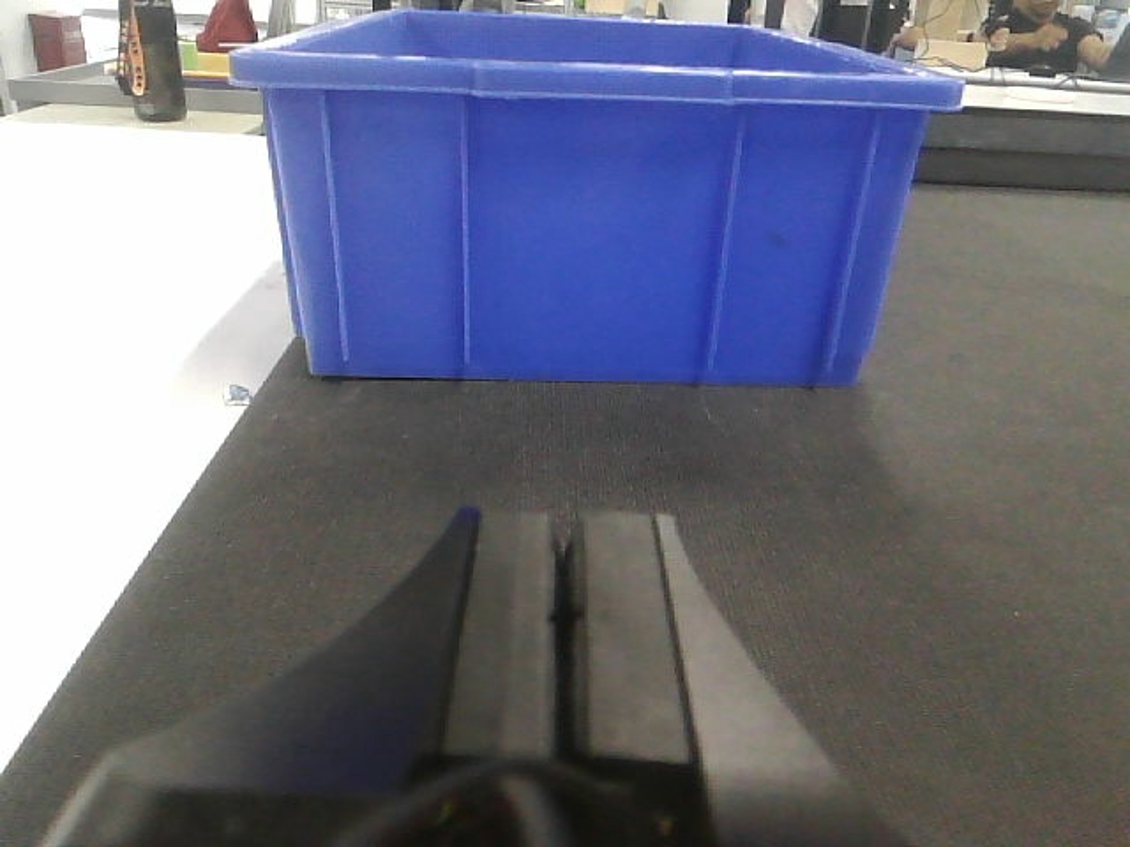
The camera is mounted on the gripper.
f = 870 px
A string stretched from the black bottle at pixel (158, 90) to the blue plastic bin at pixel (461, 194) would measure 40.3 inches.
